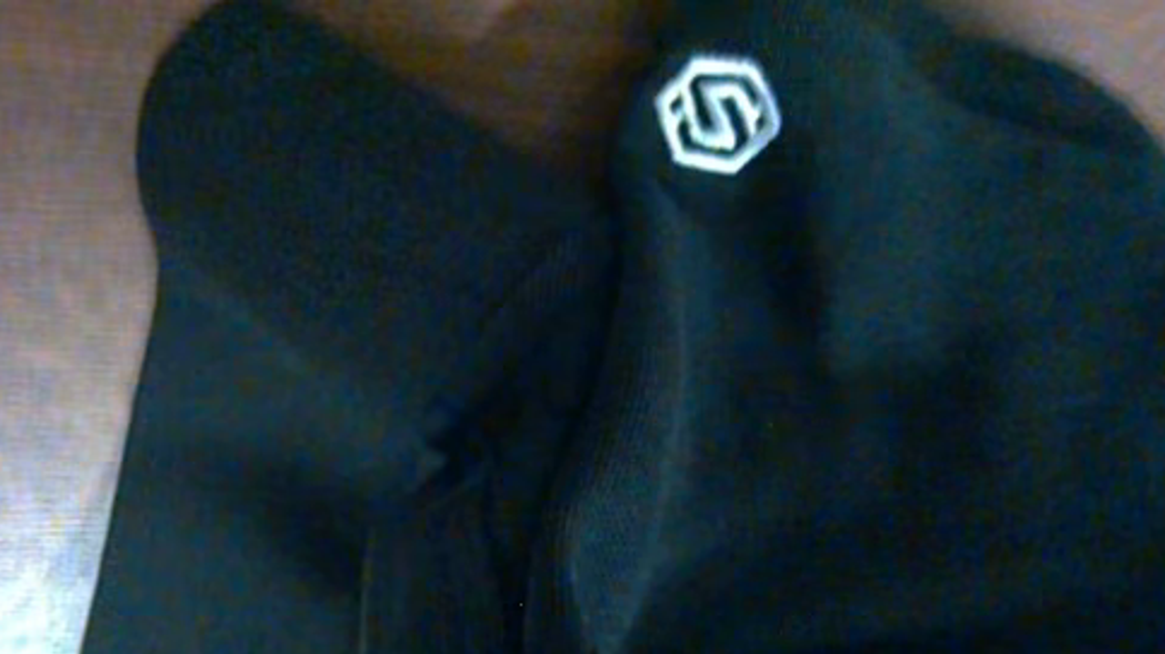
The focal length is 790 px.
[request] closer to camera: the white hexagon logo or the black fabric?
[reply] The white hexagon logo
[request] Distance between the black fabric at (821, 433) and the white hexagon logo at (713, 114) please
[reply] 7.1 centimetres
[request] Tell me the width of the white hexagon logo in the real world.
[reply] 2.1 centimetres
